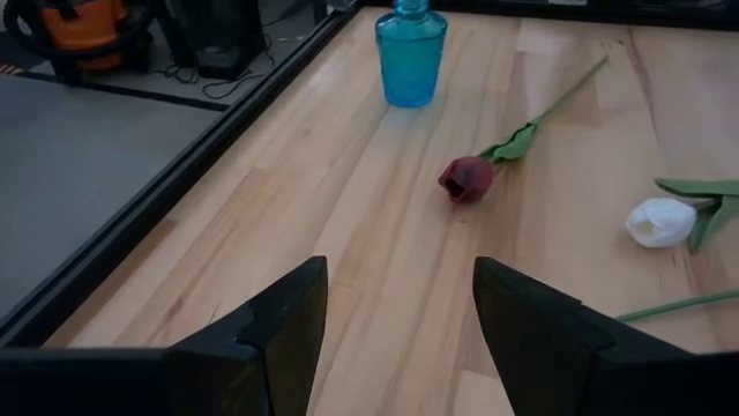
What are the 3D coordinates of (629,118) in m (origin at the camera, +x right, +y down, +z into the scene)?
(0.254, -0.092, 0.364)

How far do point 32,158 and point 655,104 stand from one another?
7.637 feet

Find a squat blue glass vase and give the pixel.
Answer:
(411, 51)

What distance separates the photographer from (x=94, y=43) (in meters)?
2.057

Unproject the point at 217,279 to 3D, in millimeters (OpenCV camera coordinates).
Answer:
(-108, 48, 262)

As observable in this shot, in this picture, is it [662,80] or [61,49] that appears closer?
[662,80]

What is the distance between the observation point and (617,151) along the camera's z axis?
332 mm

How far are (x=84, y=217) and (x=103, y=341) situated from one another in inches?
62.15

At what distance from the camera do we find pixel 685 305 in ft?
0.751

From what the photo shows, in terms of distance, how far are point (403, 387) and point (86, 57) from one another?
2.656 meters

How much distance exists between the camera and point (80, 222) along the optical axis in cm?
145.7

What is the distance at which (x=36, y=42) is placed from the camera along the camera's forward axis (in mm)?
2117

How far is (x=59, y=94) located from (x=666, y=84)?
279.8 cm

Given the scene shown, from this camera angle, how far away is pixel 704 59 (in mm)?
437

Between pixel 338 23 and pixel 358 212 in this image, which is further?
pixel 338 23

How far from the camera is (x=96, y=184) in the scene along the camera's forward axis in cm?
160.3

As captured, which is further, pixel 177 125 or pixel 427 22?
pixel 177 125

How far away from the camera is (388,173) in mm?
327
